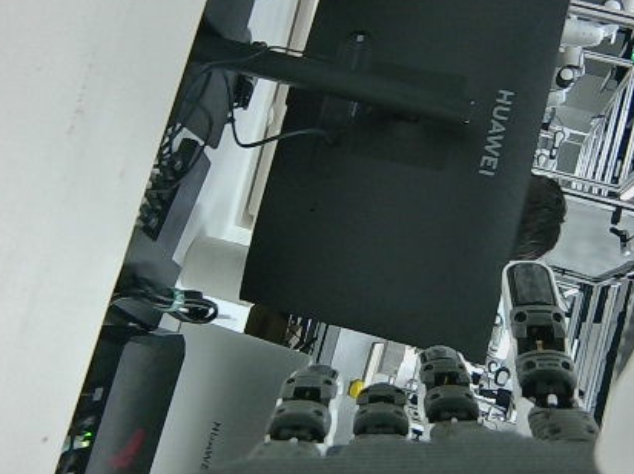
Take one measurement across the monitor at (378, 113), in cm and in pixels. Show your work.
Physical span ≈ 30.5 cm
Endpoints: (291, 91), (533, 152)
Apparent span = sqrt((533 - 291)^2 + (152 - 91)^2) = 250 px
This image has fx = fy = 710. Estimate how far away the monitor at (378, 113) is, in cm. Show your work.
Depth = focal length * physical span / apparent span = 710 * 30.5 / 250 = 86.6 cm
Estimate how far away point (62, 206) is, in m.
0.515
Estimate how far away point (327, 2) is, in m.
0.882
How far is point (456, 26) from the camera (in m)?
0.836
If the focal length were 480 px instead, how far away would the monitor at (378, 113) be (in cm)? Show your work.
Depth = focal length * physical span / apparent span = 480 * 30.5 / 250 = 58.6 cm
